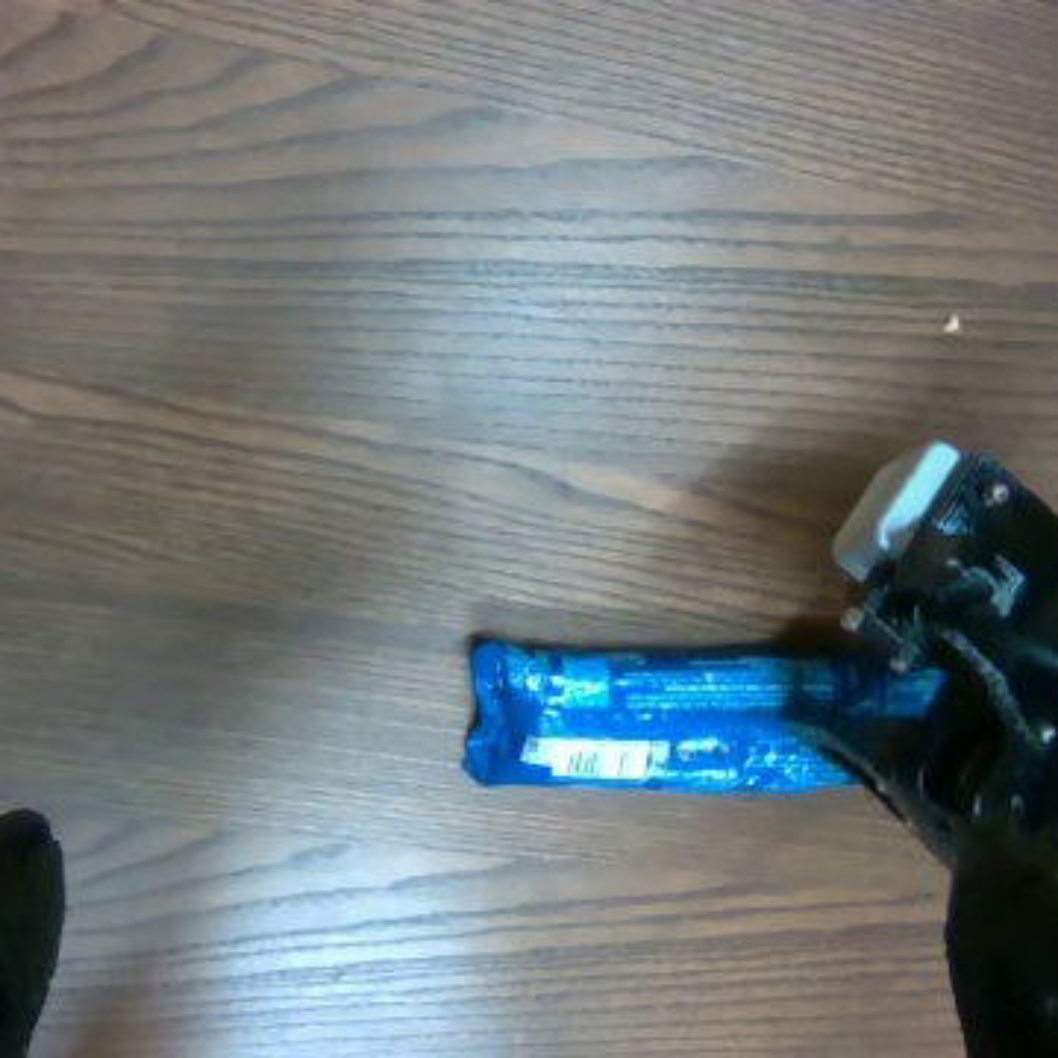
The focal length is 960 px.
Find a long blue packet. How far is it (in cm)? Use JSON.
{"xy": [636, 721], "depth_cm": 37.0}
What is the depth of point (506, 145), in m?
0.342
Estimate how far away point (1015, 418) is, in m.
0.389
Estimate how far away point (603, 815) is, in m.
0.392
